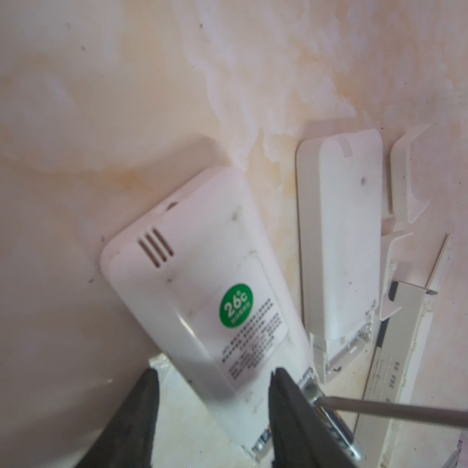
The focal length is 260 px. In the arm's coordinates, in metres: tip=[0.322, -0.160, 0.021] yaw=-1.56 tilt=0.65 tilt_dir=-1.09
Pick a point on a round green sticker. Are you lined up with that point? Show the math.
Round green sticker: pixel (236, 306)
Spot straight below the gripper: (211, 385)
Gap right in the picture: about 0.008 m
Gap up in the picture: about 0.027 m
Picture right, in the arm's axes = (cos(yaw), sin(yaw)) = (cos(-1.56), sin(-1.56)) = (0.011, -1.000)
Picture up, in the arm's axes = (-sin(yaw), cos(yaw)) = (1.000, 0.011)
Move = gap right * picture right + gap up * picture up = 0.008 * (0.011, -1.000) + 0.027 * (1.000, 0.011) = (0.027, -0.008) m
New position = tip + move = (0.322, -0.160) + (0.027, -0.008) = (0.349, -0.168) m
Distance to move = sqrt(0.027^2 + (-0.008)^2) = 0.028 m
Lined up (within 0.02 m)? 0.028 >= 0.02, so no
